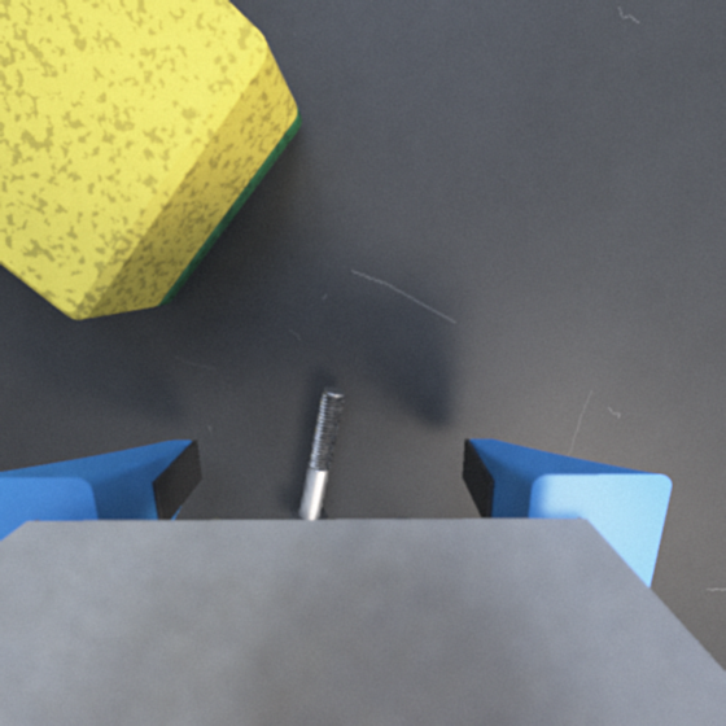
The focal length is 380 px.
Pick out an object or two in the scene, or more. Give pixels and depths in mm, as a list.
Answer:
- sponge (128,143): 77 mm
- bolt (320,456): 127 mm

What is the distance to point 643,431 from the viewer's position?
0.131m

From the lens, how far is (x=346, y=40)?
0.347ft

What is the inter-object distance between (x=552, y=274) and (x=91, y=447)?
0.172 m

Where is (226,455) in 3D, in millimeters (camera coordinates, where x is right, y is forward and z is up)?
(-50, 138, -34)

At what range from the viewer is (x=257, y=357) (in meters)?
0.129

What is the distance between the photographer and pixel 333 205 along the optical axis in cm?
11.6

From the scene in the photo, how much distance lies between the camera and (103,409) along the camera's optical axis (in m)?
0.135

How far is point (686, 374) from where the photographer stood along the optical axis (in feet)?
0.413

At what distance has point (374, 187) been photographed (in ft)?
0.377

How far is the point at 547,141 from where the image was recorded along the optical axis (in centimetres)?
11.0

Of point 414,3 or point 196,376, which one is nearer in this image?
point 414,3

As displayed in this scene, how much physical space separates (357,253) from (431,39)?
6.1cm

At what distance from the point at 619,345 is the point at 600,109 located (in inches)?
2.78

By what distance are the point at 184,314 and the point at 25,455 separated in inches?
3.34

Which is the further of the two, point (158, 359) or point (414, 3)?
point (158, 359)

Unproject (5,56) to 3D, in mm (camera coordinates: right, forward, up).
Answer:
(-70, 74, 60)
